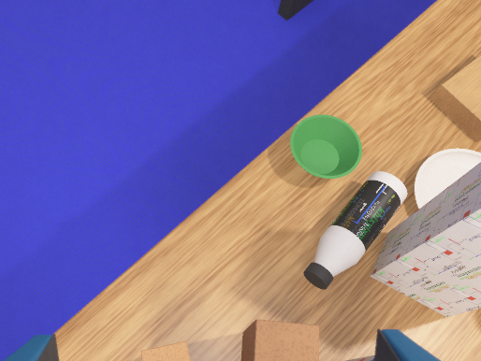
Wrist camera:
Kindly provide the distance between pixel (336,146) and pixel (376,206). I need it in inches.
4 in.
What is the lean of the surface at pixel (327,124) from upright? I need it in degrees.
30°.
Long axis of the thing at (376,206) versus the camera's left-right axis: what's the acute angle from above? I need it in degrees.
51°.
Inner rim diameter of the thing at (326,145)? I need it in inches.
3 in.
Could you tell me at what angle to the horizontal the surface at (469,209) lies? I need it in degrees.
90°.
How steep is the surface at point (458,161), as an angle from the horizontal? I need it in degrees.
29°.
